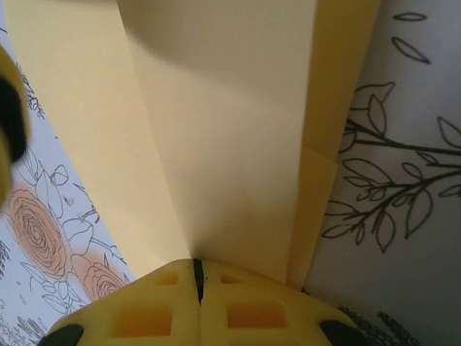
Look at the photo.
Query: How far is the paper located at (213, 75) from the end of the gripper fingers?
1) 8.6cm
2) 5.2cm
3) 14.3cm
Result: 2)
